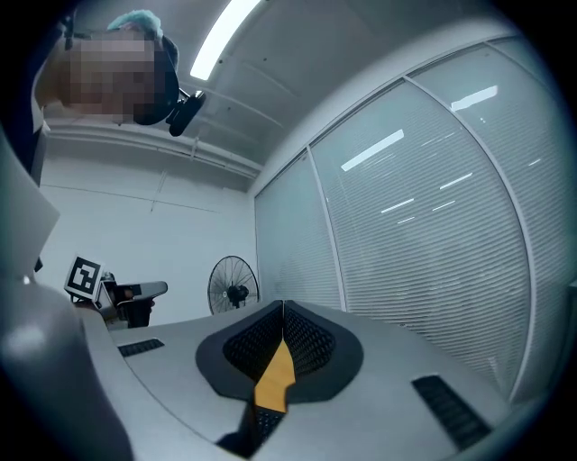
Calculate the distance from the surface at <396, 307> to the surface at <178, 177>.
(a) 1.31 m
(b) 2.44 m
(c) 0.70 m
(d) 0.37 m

b

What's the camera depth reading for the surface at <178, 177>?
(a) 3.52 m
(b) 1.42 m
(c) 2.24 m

b

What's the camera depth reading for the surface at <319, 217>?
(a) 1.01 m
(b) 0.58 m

a

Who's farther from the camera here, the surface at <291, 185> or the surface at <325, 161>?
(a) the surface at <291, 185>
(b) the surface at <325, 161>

a

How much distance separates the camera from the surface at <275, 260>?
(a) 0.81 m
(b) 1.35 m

b

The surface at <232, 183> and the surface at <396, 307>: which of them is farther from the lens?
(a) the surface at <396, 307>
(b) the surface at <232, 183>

b

